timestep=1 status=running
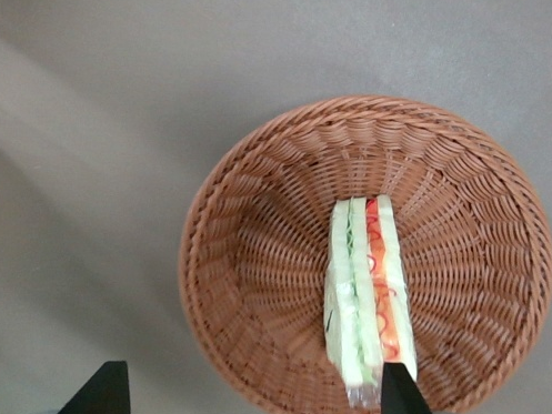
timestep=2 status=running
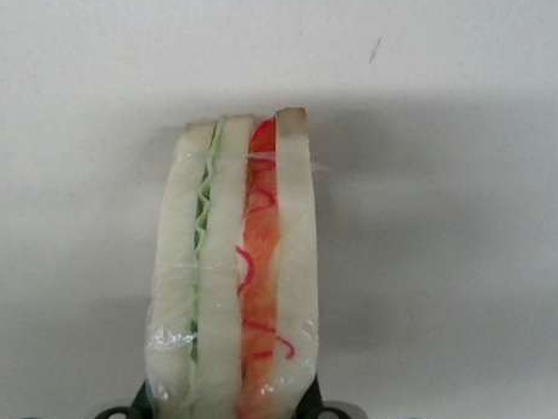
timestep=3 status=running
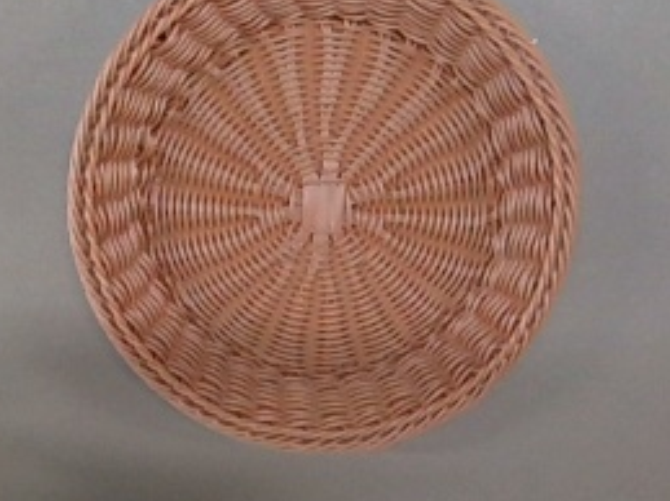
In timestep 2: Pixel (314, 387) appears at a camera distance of 13.1 cm.
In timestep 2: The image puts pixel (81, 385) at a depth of 22.5 cm.
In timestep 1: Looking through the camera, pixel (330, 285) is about 33.0 cm away.
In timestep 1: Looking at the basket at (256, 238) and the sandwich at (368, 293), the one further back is the basket.
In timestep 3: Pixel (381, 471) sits 66.7 cm from the camera.
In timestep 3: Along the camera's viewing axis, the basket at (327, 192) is 62.6 cm out.
